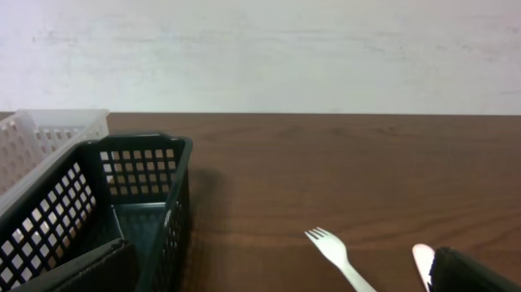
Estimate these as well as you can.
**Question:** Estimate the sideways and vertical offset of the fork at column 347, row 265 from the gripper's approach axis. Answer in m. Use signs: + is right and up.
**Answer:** (+0.063, -0.152)

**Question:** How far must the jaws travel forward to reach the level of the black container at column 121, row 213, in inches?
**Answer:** 9.1

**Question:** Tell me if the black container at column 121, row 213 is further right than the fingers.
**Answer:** No

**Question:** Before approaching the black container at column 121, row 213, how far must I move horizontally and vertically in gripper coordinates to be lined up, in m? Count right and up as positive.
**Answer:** (-0.190, -0.144)

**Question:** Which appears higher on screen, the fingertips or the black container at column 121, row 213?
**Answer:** The black container at column 121, row 213

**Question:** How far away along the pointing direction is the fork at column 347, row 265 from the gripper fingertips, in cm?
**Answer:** 15.9

